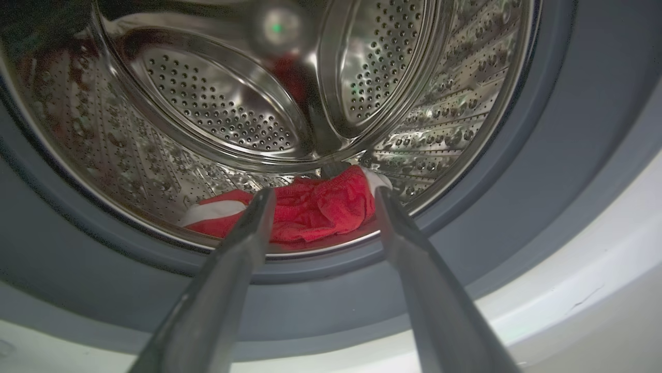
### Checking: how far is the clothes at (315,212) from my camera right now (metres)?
0.30

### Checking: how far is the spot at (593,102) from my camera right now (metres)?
0.13

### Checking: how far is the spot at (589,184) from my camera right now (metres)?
0.13

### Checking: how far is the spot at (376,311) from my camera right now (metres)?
0.20

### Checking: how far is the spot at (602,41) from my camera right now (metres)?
0.11

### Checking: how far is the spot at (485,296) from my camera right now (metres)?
0.18

